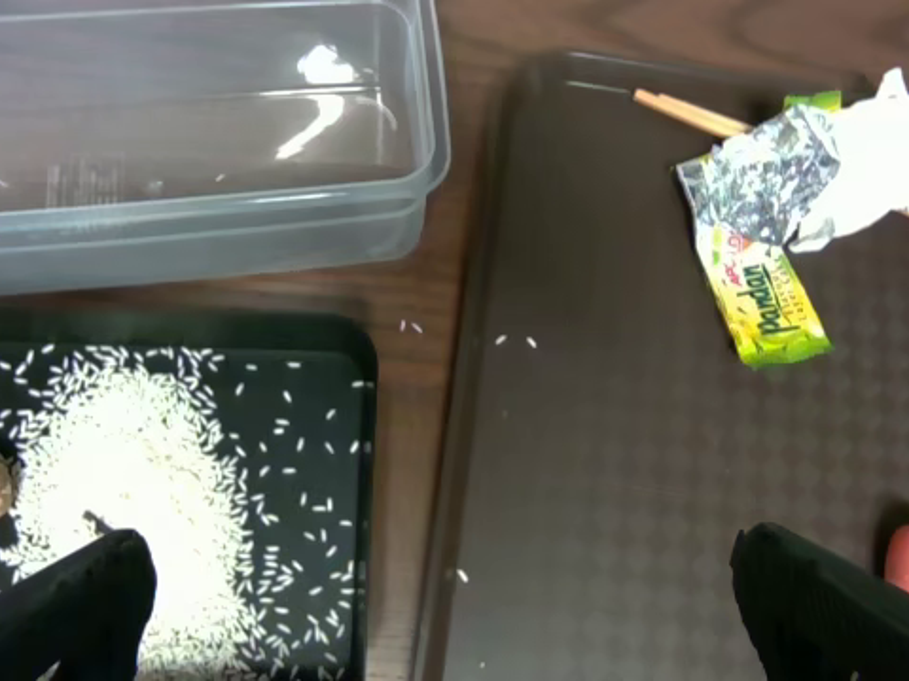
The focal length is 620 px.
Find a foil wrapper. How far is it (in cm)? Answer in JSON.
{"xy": [754, 182], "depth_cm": 33.2}
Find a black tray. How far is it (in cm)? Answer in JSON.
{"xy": [633, 445], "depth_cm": 32.5}
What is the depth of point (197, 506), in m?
0.307
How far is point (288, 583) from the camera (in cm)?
30.0
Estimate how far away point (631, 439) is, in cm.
32.6
